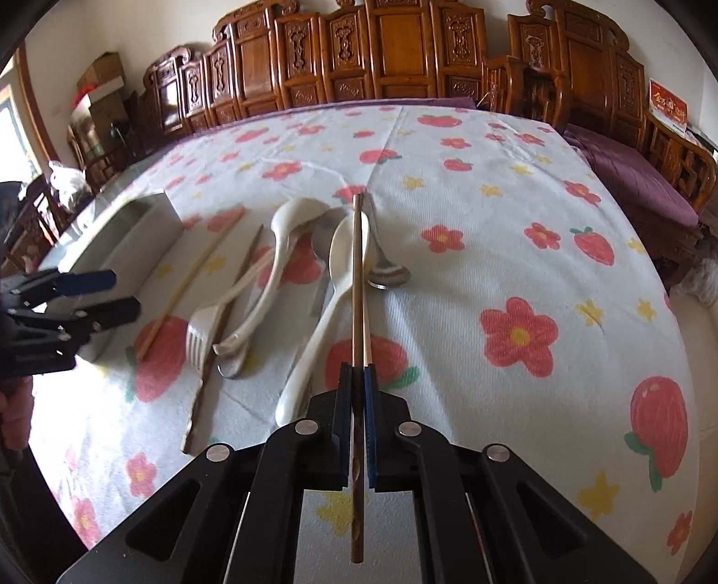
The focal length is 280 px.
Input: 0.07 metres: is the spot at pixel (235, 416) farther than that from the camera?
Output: Yes
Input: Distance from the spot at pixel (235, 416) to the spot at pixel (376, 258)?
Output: 0.142 metres
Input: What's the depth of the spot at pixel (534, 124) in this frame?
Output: 0.417 metres
